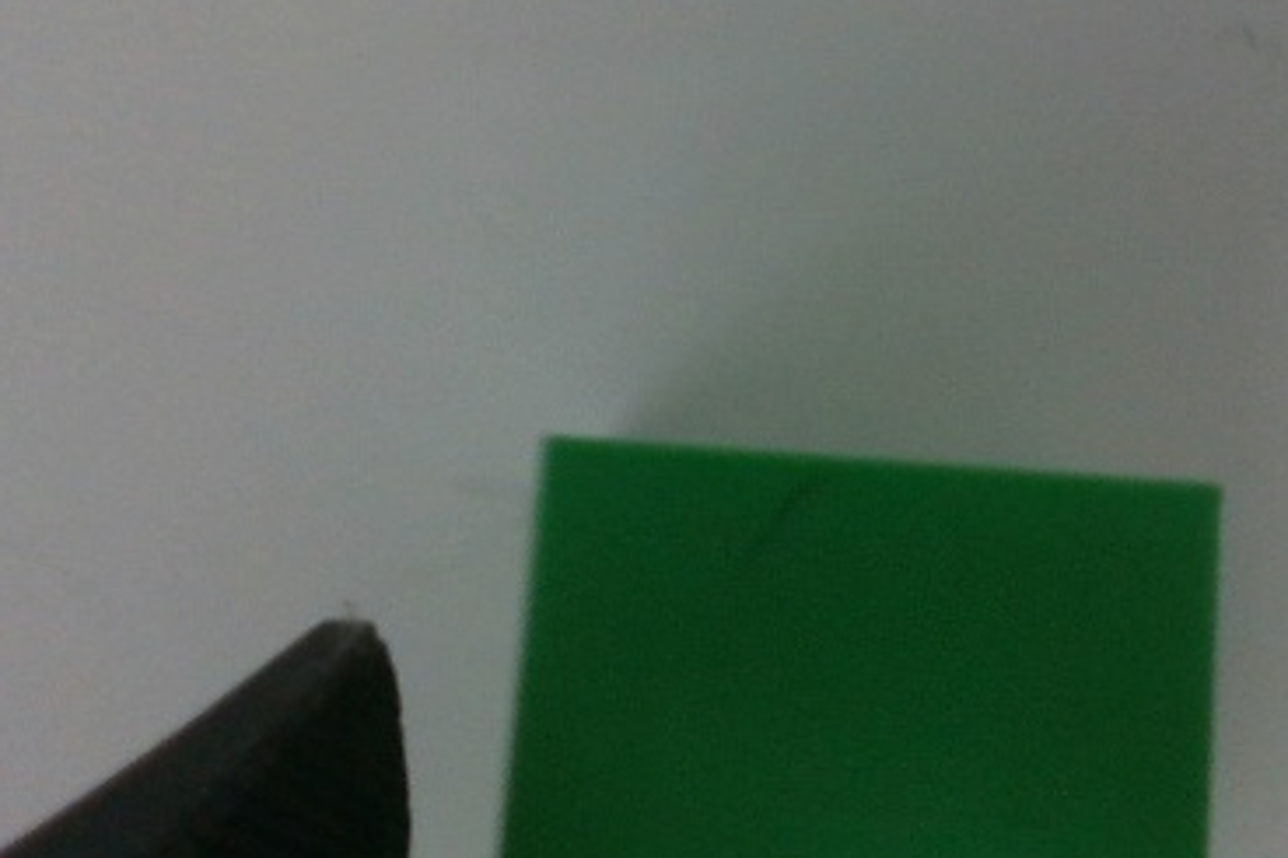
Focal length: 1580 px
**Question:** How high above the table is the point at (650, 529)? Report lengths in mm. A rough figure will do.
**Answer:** The point at (650, 529) is 50 mm above the table.

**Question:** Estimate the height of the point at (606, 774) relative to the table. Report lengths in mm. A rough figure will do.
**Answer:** Relative to the table, the height of the point at (606, 774) is 51 mm.

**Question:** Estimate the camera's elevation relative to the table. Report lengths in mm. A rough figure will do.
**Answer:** The camera is 162 mm above the table.

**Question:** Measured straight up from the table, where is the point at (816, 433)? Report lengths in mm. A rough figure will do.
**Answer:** Relative to the table, the height of the point at (816, 433) is 0 mm.

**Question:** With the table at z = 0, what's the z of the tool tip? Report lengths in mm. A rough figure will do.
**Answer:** The tool tip's height over the table is 40 mm.

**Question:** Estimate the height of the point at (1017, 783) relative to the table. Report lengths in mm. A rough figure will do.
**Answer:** Relative to the table, the height of the point at (1017, 783) is 50 mm.

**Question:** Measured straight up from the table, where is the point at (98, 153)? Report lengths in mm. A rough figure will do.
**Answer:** Measured up from the table, the point at (98, 153) is at 0 mm.

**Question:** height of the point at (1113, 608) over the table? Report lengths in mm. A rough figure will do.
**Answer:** The point at (1113, 608) is 49 mm above the table.

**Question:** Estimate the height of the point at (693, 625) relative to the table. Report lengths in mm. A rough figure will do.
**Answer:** The point at (693, 625) is 50 mm above the table.

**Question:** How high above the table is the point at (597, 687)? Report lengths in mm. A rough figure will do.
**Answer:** Measured up from the table, the point at (597, 687) is at 51 mm.

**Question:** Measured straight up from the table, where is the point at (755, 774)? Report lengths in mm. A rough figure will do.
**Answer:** The point at (755, 774) is 51 mm above the table.

